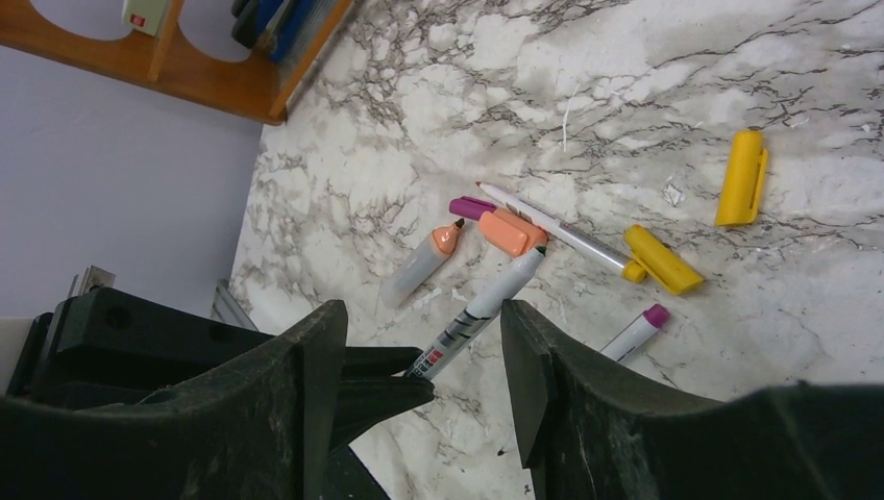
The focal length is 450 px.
Input: If the camera pans steadily, which direction, left or right, keeps the yellow cap at x=746, y=164 in view the longest?
Output: right
Input: With x growing to the right, is centre_x minus the wooden rack at x=244, y=88's x greater than zero?
Output: yes
